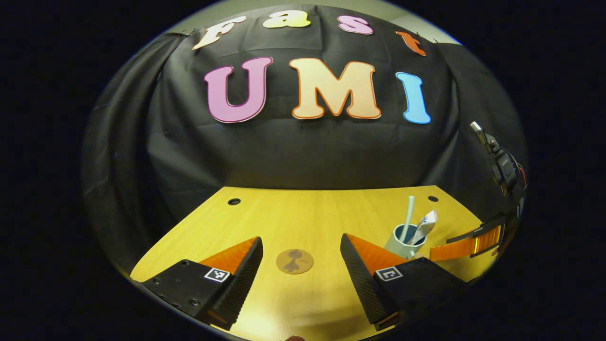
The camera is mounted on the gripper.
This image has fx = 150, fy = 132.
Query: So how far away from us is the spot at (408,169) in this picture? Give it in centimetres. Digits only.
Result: 55.5
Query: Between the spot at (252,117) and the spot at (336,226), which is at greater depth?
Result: spot at (252,117)
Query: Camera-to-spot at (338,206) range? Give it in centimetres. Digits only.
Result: 47.0
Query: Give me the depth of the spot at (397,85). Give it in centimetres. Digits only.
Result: 44.5
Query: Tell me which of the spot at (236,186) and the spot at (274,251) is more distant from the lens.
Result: spot at (236,186)
